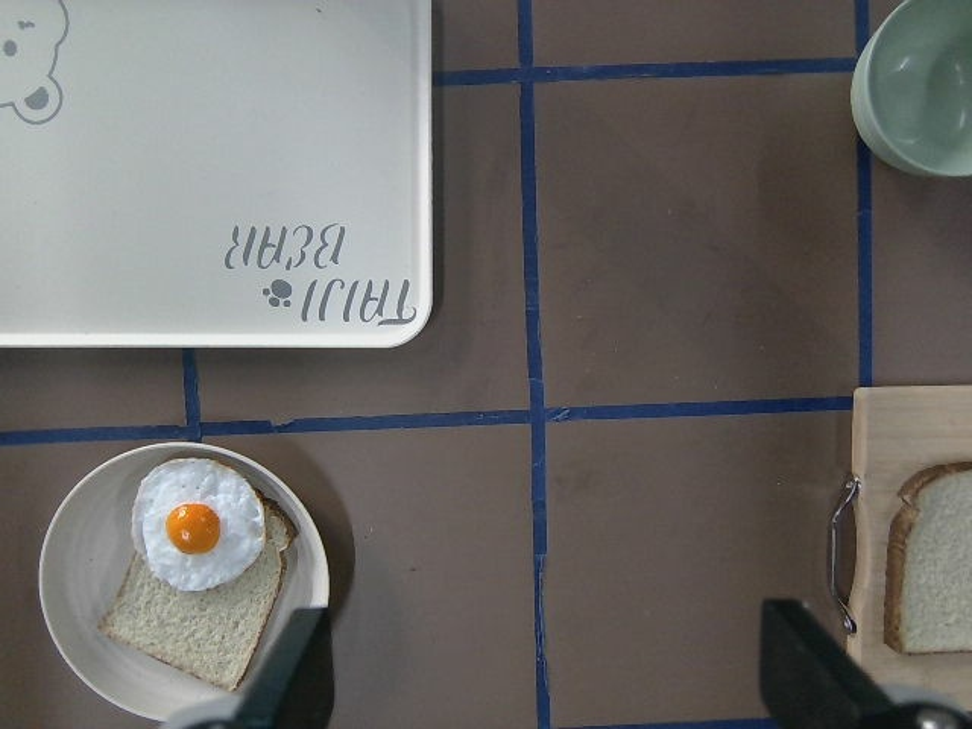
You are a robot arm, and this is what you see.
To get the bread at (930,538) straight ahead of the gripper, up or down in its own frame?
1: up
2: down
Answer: 2
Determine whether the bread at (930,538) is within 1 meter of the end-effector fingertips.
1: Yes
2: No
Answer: 1
